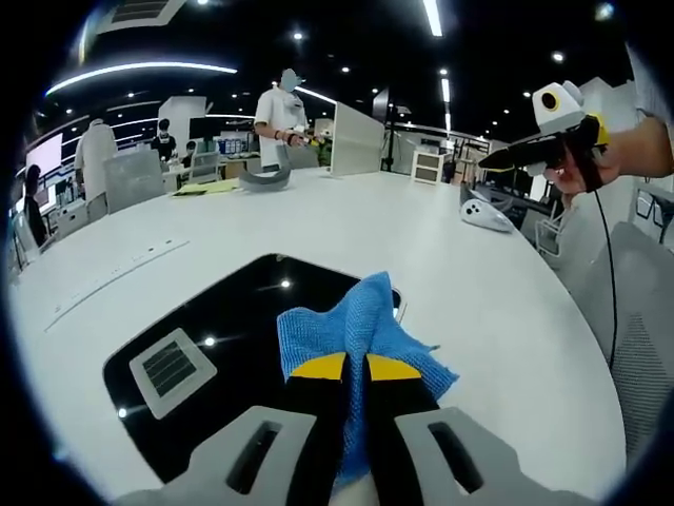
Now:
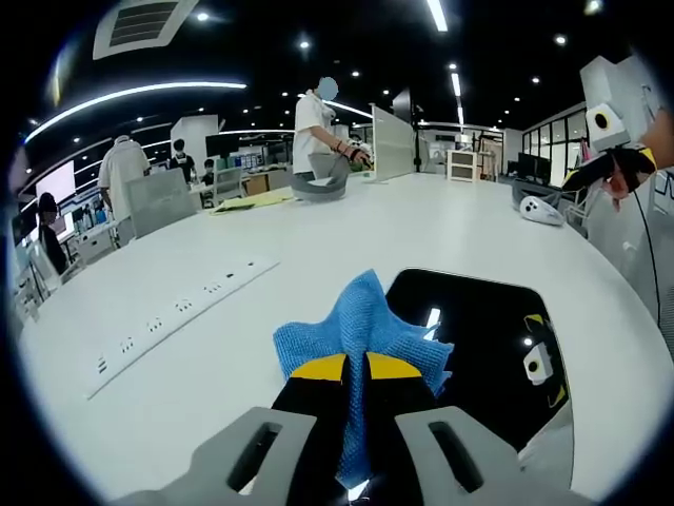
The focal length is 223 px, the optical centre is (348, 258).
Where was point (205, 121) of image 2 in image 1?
[194, 103]
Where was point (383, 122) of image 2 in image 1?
[347, 119]
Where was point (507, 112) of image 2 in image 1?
[495, 123]
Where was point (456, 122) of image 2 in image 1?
[443, 128]
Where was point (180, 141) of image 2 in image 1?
[165, 121]
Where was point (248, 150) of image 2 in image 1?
[233, 134]
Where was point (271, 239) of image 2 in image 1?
[196, 223]
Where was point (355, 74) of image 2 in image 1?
[345, 70]
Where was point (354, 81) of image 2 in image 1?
[343, 77]
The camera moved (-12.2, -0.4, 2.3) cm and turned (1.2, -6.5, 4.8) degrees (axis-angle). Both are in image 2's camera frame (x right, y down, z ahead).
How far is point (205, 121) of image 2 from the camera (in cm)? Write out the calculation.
In image 1: (194, 103)
Lens distortion: too large to triangulate
Depth ≈ 412.9 cm
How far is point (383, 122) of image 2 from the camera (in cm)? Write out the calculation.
In image 1: (347, 119)
Lens distortion: too large to triangulate
Depth ≈ 92.2 cm
